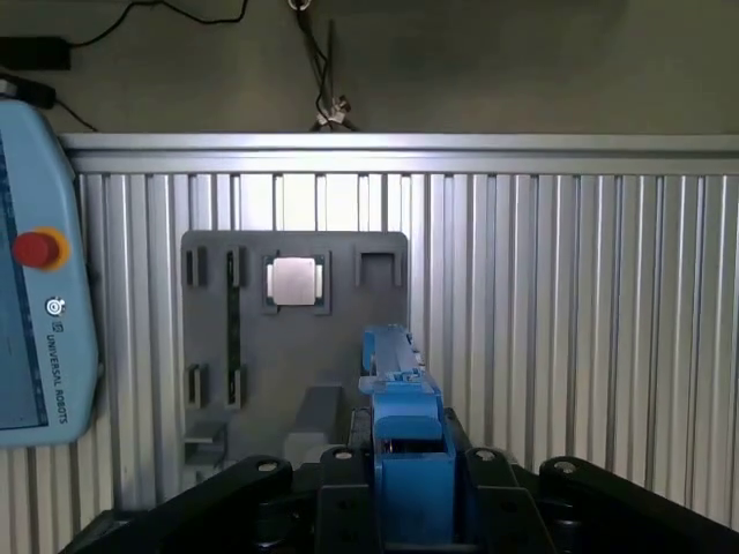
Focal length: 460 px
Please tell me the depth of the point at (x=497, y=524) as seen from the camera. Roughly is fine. 8 cm
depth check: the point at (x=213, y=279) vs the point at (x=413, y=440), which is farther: The point at (x=213, y=279)
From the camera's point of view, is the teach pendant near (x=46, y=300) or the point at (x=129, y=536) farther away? The teach pendant near (x=46, y=300)
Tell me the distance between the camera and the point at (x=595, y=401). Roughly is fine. 43 cm
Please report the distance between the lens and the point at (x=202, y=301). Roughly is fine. 42 cm
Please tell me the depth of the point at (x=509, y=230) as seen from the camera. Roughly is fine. 42 cm
